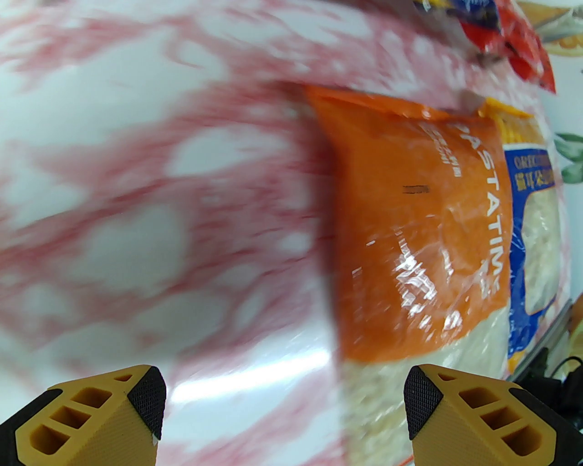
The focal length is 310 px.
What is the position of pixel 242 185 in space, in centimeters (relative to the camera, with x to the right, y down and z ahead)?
(-2.1, -2.6, 15.7)

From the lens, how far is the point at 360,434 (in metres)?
0.176

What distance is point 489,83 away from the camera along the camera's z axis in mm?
276

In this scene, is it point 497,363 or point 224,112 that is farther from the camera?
point 497,363

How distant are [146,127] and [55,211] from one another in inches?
2.56

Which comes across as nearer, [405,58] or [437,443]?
[437,443]

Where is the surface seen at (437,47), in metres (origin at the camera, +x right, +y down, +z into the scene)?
(0.160, -0.193, 0.238)

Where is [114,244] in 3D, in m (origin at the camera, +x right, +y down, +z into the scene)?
(-0.081, 0.005, 0.132)

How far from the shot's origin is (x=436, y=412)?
0.068m

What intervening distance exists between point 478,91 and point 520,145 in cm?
8.7

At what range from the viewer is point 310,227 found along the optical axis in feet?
0.558

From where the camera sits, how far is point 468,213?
0.154 m

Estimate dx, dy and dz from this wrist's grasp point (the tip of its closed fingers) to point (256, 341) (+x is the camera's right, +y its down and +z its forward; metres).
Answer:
(-0.009, 0.010, 0.063)

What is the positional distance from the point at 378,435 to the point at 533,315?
20.5 centimetres

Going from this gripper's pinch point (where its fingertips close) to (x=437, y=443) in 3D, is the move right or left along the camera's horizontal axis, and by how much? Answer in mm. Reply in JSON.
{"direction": "right", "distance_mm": 49}

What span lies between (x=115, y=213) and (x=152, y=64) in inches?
3.42

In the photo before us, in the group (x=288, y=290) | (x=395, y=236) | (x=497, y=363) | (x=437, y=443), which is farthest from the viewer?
(x=497, y=363)

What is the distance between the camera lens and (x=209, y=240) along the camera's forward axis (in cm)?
15.0

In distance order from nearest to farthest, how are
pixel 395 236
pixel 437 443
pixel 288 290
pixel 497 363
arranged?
pixel 437 443 → pixel 395 236 → pixel 288 290 → pixel 497 363

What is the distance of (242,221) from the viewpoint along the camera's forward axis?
156 mm

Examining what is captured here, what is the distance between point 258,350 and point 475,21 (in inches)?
9.83

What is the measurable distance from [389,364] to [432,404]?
0.341 ft

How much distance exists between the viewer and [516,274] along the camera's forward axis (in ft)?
0.711

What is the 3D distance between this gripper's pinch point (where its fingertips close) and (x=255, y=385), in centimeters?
7.2

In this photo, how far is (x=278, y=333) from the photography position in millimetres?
159

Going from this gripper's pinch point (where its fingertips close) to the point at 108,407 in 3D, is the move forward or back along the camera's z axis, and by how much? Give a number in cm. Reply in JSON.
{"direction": "back", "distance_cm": 3.2}

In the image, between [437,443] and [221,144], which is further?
[221,144]
